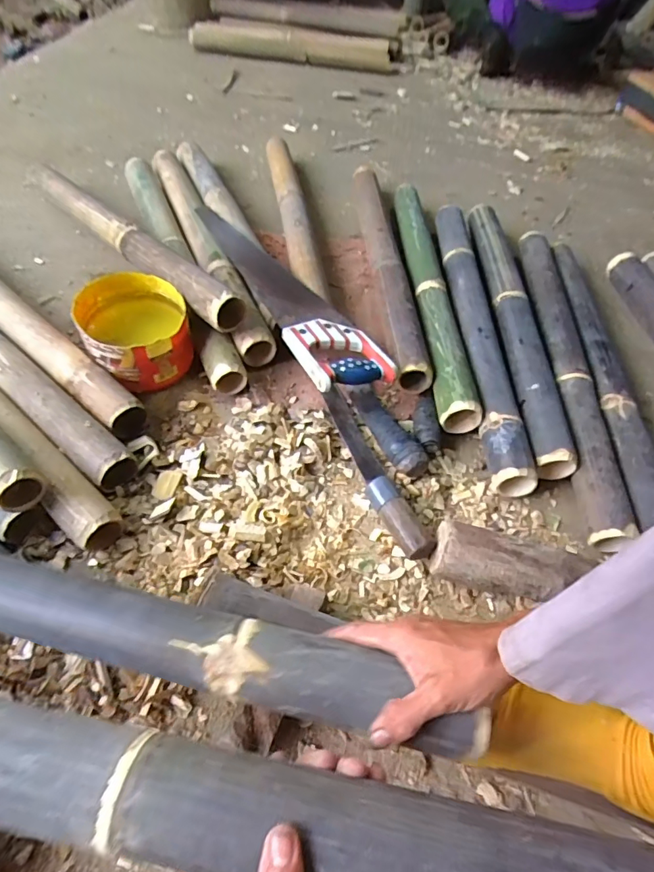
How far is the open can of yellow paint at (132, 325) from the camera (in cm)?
71.0
